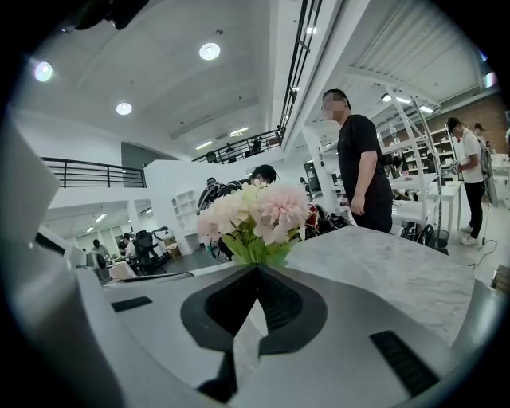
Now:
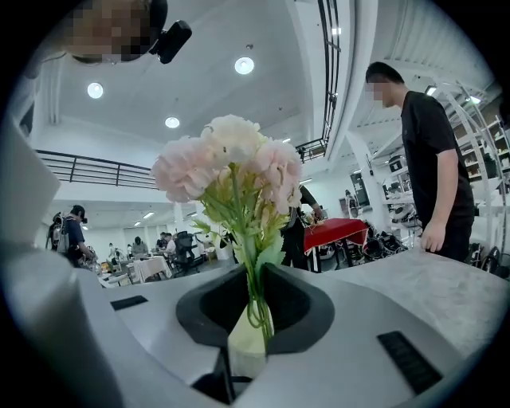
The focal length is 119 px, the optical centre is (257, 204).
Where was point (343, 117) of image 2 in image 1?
[301, 112]
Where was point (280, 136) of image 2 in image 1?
[238, 125]
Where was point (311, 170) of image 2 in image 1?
[268, 160]
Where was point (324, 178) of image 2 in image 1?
[280, 166]
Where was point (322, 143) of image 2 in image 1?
[278, 133]
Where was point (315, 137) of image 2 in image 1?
[273, 127]
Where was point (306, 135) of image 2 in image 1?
[264, 125]
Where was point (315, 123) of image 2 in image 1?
[273, 114]
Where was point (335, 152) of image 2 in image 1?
[291, 143]
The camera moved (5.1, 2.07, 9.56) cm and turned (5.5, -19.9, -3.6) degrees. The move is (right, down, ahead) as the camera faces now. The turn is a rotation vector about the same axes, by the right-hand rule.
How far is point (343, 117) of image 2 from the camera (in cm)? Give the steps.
In image 1: (301, 112)
Lens distortion: too large to triangulate
Depth: about 183.9 cm
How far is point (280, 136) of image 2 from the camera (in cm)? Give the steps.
In image 1: (238, 125)
Lens distortion: too large to triangulate
Depth: about 712.7 cm
